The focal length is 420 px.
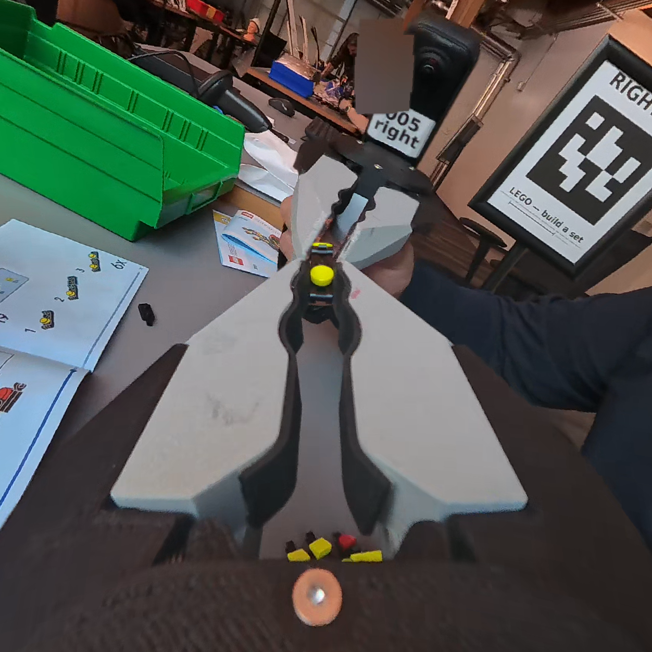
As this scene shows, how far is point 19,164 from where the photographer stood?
1.139 ft

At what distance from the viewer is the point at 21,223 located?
31.7 centimetres

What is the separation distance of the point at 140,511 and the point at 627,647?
0.07m

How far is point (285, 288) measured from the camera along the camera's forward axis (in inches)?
4.48

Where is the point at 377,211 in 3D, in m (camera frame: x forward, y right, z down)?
(0.207, 0.026, -0.058)

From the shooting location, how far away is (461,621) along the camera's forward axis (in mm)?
50

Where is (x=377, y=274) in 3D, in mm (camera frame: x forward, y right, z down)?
(289, 36, -37)

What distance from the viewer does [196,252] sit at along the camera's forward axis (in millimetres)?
413

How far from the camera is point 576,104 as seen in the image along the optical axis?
0.66 metres

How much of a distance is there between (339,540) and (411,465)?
18.0 cm

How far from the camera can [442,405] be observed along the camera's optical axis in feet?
0.27

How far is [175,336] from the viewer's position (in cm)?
30.3

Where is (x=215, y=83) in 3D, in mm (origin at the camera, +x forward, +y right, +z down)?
(731, -199, -441)

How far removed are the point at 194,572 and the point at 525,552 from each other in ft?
0.14

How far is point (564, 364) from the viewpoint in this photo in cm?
42.1

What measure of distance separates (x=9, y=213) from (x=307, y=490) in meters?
0.31

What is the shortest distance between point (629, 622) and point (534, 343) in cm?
42.5
